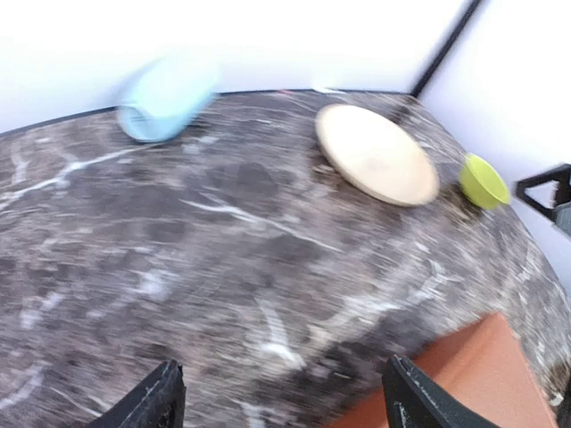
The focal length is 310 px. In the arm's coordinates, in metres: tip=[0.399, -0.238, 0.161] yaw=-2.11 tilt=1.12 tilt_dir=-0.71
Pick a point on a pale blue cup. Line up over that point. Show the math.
Pale blue cup: pixel (163, 100)
Going straight down, the gripper lands at: (221, 401)
Offset right in the image ≈ -0.100 m
Offset up in the image ≈ 0.256 m
Image right, in the arm's axes = (cos(yaw), sin(yaw)) = (cos(-2.11), sin(-2.11)) = (-0.513, -0.858)
Image up, in the arm's axes = (-sin(yaw), cos(yaw)) = (0.858, -0.513)
Move = offset right × image right + offset up × image up = -0.100 × (-0.513, -0.858) + 0.256 × (0.858, -0.513) = (0.271, -0.046) m
Target = tip + move = (0.399, -0.238) + (0.271, -0.046) = (0.670, -0.284) m
Distance to move = √(0.271² + (-0.046)²) = 0.275 m
Lined up already (within 0.02 m)? 0.275 ≥ 0.02, so no
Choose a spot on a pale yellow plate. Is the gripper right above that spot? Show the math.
Pale yellow plate: pixel (369, 149)
Going straight down, the gripper lands at: (221, 401)
Offset right in the image ≈ 0.191 m
Offset up in the image ≈ 0.346 m
Image right, in the arm's axes = (cos(yaw), sin(yaw)) = (cos(-2.11), sin(-2.11)) = (-0.513, -0.858)
Image up, in the arm's axes = (-sin(yaw), cos(yaw)) = (0.858, -0.513)
Move = offset right × image right + offset up × image up = 0.191 × (-0.513, -0.858) + 0.346 × (0.858, -0.513) = (0.199, -0.341) m
Target = tip + move = (0.399, -0.238) + (0.199, -0.341) = (0.598, -0.579) m
Distance to move = √(0.199² + (-0.341)²) = 0.395 m
Lined up (within 0.02 m)? 0.395 ≥ 0.02, so no
